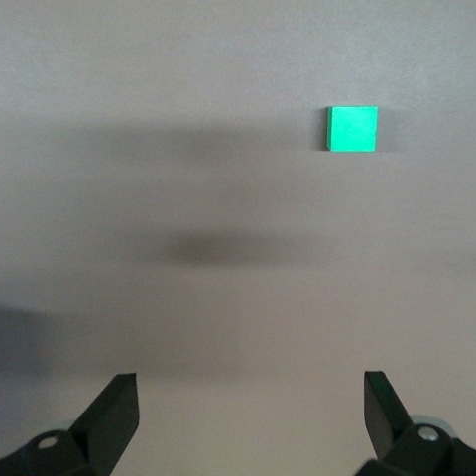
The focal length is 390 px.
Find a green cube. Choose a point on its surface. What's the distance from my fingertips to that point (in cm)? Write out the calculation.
Where the fingertips would meet: at (251, 379), depth ≈ 16.4 cm
Green cube: at (353, 130), depth ≈ 30.4 cm
Ahead = object depth - fingertip depth = 30.4 - 16.4 = 14.0 cm
Right of the fingertips ≈ 7.1 cm
Down from the fingertips ≈ -14.6 cm
Total distance = √(ahead² + right² + down²) = √(14.0² + 7.1² + (-14.6)²) = 21.4 cm
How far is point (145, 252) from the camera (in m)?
0.377
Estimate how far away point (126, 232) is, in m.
0.371
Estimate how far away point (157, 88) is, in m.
0.326
